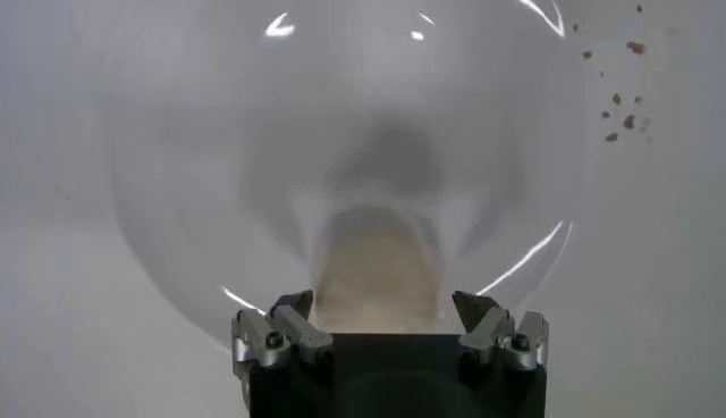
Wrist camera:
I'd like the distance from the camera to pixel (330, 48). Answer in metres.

Its depth is about 0.25 m.

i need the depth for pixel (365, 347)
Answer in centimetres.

The camera is 16 cm from pixel (365, 347).

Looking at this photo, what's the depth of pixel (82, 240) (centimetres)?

Depth: 25 cm.

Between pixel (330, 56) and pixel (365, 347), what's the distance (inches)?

It's about 8 in.

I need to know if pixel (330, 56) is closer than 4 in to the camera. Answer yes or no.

no

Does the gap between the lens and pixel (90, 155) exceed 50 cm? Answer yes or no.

no

